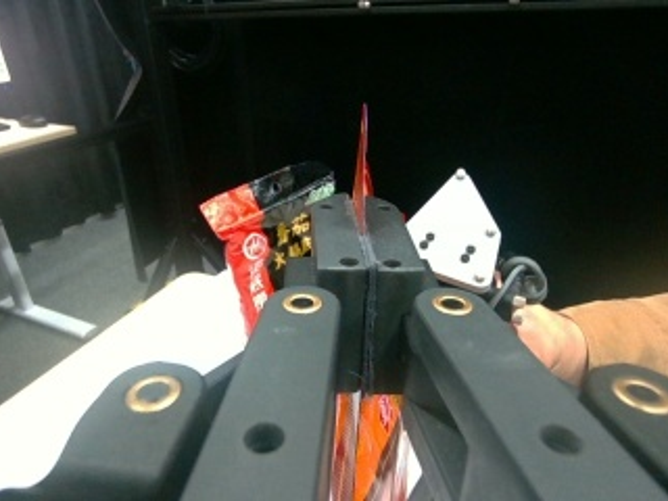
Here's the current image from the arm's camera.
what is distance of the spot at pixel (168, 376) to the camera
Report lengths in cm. Looks like 6.0 cm.
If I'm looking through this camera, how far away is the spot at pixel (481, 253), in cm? Close to 23.2 cm.
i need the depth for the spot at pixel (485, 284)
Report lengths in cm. The camera is 22.4 cm from the spot at pixel (485, 284).
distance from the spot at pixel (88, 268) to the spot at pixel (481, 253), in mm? ~2209 mm
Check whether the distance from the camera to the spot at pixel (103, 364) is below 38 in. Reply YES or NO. YES
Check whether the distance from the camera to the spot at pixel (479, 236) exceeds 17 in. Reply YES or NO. NO
